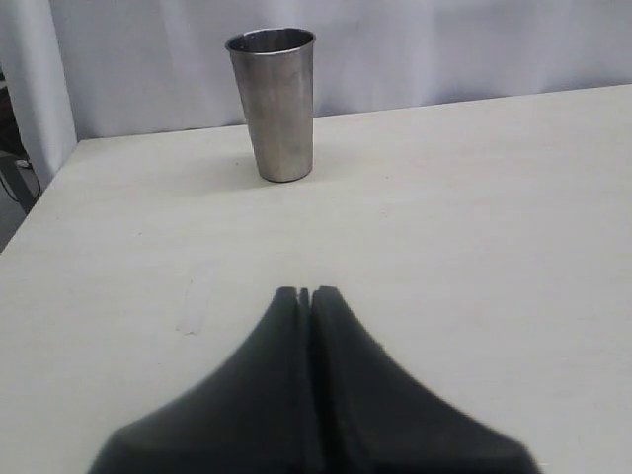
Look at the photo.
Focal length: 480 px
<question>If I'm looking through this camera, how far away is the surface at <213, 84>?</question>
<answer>The surface at <213, 84> sits about 63.5 centimeters away.</answer>
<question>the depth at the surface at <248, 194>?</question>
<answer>Its depth is about 51.4 centimeters.</answer>
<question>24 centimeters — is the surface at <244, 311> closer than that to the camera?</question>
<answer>no</answer>
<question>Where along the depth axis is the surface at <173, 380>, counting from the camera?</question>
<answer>Around 32.2 centimeters.</answer>
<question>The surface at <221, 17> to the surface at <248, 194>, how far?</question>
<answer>I get 23.3 centimeters.</answer>
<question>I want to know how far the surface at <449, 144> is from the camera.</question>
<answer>Its depth is about 57.4 centimeters.</answer>
